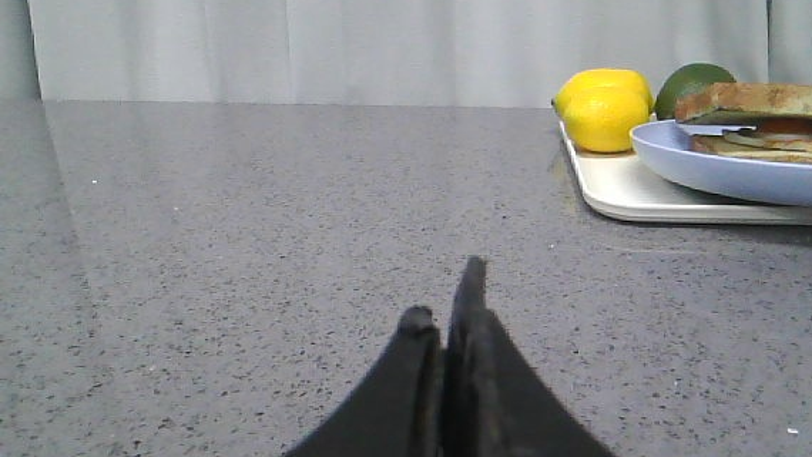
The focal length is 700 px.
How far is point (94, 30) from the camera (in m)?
0.775
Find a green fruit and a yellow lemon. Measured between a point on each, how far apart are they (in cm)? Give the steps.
Green fruit: at (688, 80), depth ~ 61.9 cm
Yellow lemon: at (600, 117), depth ~ 56.7 cm
Gap across the image ~ 9.6 cm
Depth gap = 61.9 - 56.7 = 5.2 cm
Straight-line distance = sqrt(gap across the image**2 + depth gap**2) = sqrt(9.6**2 + 5.2**2) = 10.9 cm
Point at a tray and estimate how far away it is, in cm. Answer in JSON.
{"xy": [618, 187], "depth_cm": 51.2}
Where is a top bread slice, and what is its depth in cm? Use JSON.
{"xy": [722, 103], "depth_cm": 45.2}
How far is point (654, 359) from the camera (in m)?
0.298
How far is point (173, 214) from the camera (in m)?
0.468
